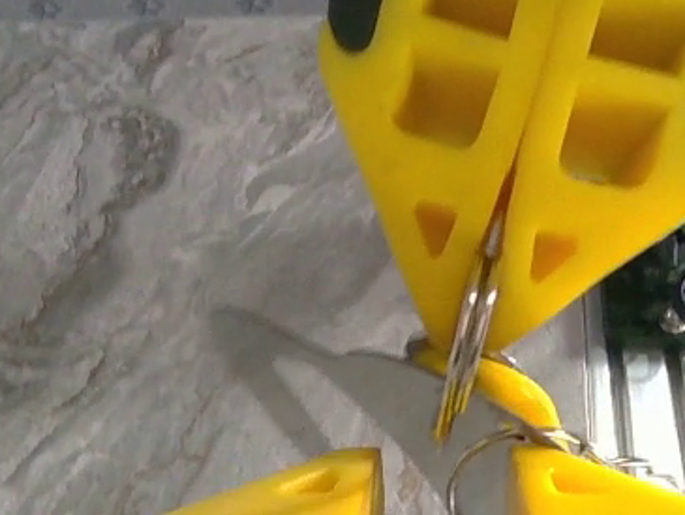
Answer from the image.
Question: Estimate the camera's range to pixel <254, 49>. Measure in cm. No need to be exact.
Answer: 63 centimeters.

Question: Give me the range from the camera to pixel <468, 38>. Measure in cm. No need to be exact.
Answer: 8 centimeters.

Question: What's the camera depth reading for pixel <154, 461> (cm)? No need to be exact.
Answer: 39 centimeters.

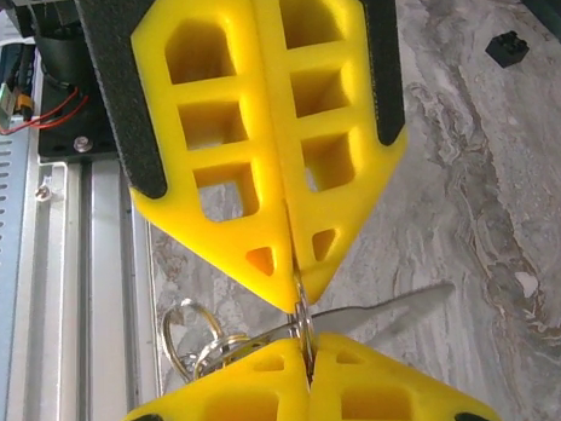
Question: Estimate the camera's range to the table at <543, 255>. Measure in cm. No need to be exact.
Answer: 39 centimeters.

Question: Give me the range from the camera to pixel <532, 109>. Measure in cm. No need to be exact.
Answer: 48 centimeters.

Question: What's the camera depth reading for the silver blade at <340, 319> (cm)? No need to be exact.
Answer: 35 centimeters.

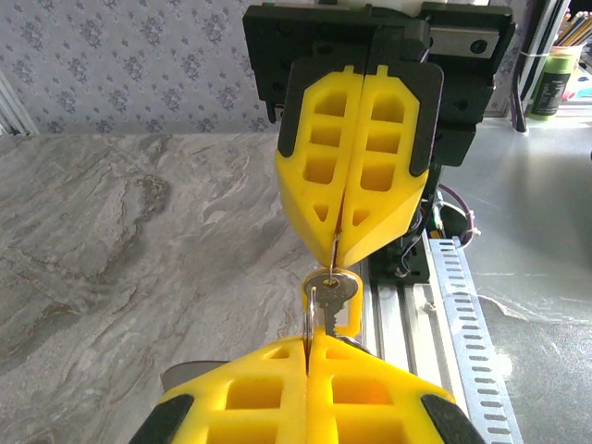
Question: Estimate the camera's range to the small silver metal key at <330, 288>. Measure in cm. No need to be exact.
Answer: 12 centimeters.

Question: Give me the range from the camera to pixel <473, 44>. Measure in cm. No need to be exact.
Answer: 14 centimeters.

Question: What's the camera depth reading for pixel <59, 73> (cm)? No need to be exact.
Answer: 72 centimeters.

